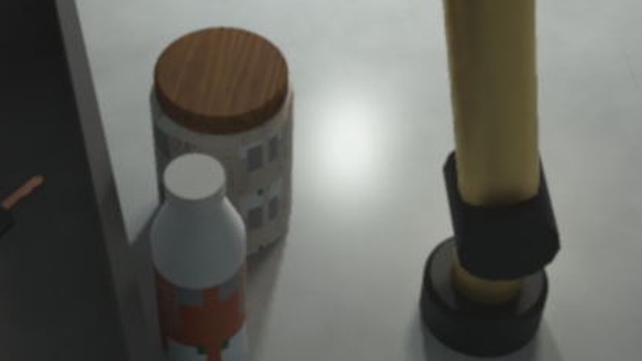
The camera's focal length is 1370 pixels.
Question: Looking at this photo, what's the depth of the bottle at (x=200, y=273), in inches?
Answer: 27.3

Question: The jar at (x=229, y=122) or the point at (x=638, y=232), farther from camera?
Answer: point at (x=638, y=232)

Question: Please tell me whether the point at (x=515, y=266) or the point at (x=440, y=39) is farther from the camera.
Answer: point at (x=440, y=39)

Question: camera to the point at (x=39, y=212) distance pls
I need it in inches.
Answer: 33.2

